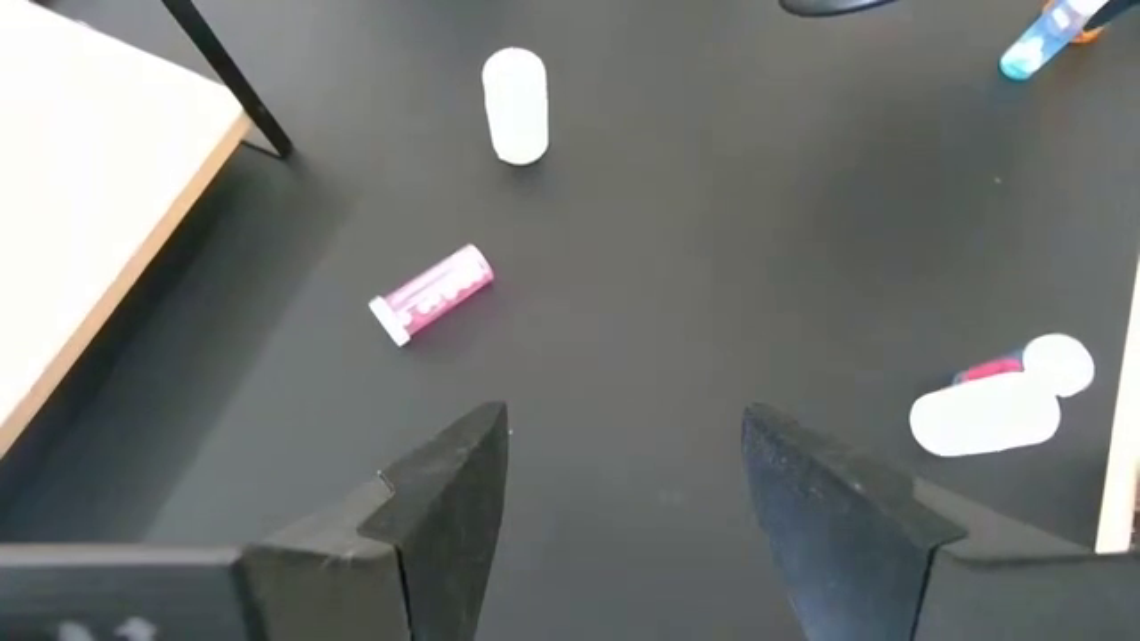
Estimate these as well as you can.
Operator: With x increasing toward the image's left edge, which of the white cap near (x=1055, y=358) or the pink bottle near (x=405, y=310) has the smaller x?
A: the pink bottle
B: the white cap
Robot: B
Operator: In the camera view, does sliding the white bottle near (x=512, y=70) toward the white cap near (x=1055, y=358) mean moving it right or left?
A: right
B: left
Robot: A
